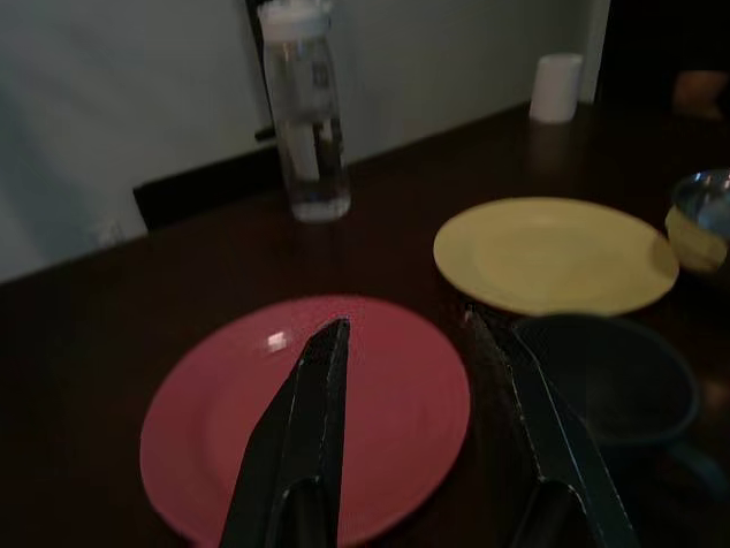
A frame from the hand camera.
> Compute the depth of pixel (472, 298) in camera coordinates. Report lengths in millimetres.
389 mm
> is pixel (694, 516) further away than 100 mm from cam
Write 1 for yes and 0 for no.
1
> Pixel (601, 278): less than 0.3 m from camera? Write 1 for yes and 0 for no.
0
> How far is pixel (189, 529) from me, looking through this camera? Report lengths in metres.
0.226 m
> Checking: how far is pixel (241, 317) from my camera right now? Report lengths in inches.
15.8 in
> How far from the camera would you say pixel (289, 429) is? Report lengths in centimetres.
7.2 cm
